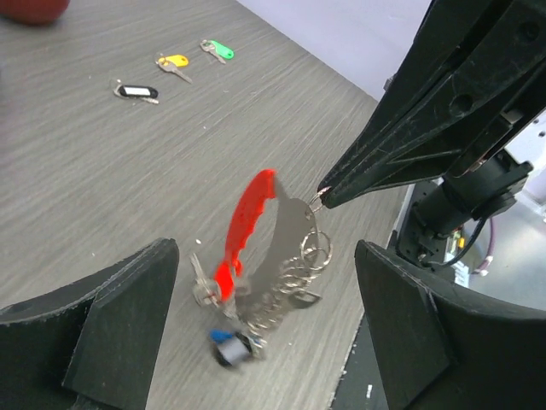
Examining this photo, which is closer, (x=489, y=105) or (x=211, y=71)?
(x=489, y=105)

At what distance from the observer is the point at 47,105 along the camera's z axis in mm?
364

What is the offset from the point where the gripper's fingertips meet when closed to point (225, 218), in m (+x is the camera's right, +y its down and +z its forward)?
(-0.050, -0.006, 0.220)

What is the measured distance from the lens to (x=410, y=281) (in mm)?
94

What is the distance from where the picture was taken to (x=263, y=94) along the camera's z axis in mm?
536

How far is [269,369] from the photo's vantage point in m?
0.294

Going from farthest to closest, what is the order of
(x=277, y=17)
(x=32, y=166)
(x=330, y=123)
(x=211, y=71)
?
(x=277, y=17)
(x=330, y=123)
(x=211, y=71)
(x=32, y=166)

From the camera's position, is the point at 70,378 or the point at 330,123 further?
the point at 330,123

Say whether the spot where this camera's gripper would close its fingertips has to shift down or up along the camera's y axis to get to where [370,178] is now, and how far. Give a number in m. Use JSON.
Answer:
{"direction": "up", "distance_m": 0.034}

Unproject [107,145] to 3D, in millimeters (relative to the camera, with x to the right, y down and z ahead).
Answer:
(-182, -67, 365)

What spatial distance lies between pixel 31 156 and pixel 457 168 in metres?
0.368

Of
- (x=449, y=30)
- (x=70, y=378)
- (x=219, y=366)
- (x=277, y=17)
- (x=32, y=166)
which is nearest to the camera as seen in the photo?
(x=70, y=378)

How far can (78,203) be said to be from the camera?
31.4 cm

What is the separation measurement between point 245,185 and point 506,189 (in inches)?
12.00

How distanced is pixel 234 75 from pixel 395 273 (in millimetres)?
498

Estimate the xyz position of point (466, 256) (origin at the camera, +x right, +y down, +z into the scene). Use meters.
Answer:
(0.288, 0.075, 0.497)

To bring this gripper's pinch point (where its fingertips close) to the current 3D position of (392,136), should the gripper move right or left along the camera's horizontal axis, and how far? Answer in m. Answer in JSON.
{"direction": "right", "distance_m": 0.062}

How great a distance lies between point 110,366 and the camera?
0.088 m

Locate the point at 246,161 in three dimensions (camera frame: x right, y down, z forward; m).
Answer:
(-0.036, -0.059, 0.435)

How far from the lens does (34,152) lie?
32.6 cm

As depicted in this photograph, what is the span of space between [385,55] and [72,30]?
53.9 cm

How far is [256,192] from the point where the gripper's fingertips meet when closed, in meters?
0.099

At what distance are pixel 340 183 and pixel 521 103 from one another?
96 mm

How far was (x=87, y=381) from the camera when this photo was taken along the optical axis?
0.077 m

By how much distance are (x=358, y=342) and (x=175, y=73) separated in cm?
42.5

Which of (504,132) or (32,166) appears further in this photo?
(32,166)

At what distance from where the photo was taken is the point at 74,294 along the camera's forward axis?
0.086 m
